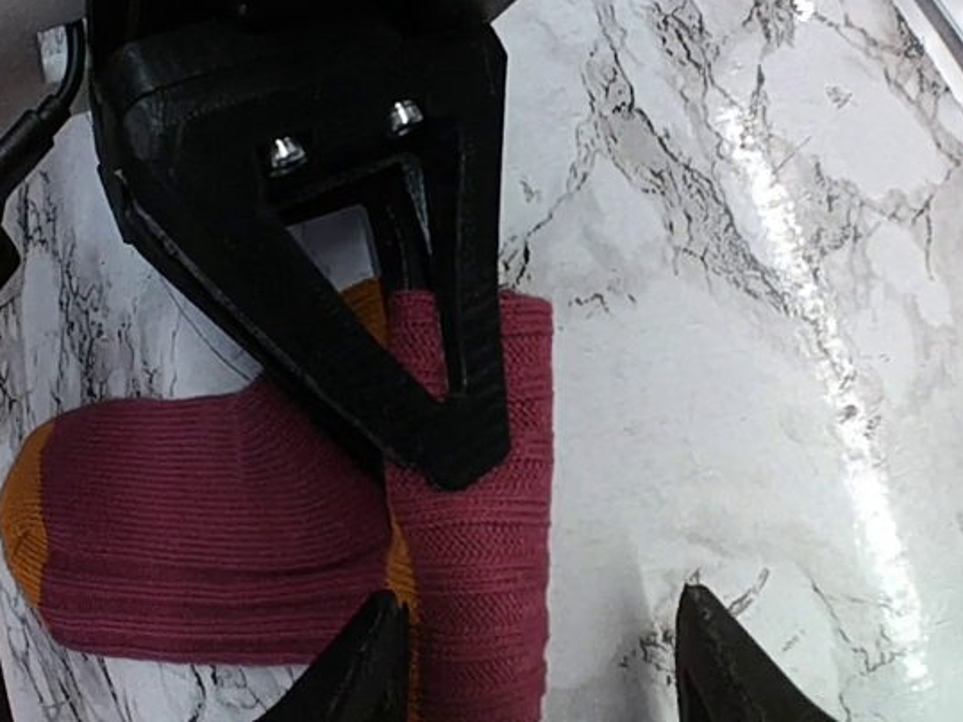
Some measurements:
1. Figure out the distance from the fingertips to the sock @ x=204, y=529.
Approximately 9 centimeters.
